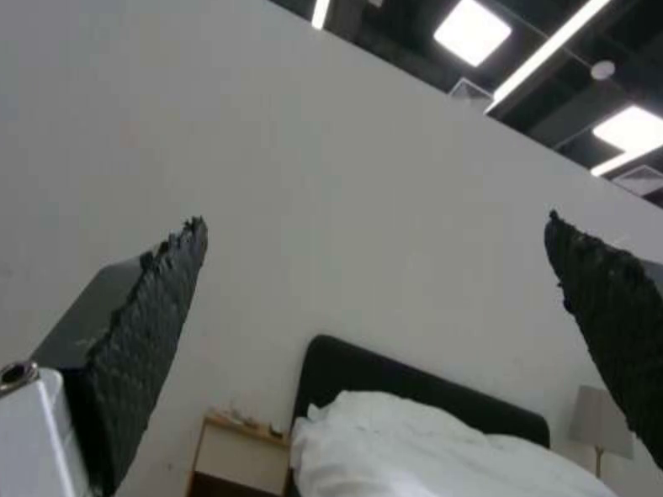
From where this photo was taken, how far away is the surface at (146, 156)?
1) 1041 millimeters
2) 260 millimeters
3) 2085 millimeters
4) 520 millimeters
3)

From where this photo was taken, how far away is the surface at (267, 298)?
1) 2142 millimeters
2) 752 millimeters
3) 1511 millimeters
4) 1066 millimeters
1)

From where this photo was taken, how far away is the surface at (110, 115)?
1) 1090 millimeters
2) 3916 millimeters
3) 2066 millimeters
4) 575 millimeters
3)

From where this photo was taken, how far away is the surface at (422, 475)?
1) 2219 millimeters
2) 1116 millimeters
2)

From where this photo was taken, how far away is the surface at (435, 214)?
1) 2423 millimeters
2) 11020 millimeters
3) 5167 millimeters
1)

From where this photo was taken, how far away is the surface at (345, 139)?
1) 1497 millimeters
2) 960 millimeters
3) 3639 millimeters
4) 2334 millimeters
4)

